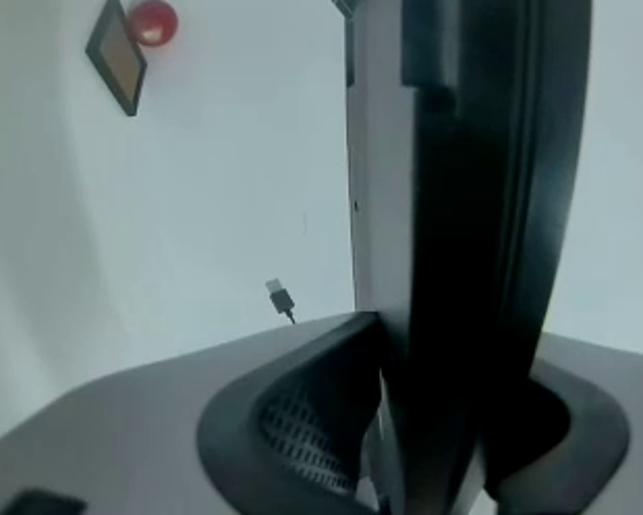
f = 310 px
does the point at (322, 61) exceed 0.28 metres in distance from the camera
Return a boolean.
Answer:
True
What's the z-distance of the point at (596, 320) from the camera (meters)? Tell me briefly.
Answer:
0.579 metres.
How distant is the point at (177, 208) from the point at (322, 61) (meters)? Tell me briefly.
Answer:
Straight line: 0.363 metres.
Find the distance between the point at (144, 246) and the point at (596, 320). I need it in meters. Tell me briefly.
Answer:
Best guess: 0.954 metres.
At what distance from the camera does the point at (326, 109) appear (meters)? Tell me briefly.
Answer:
0.520 metres, roughly.
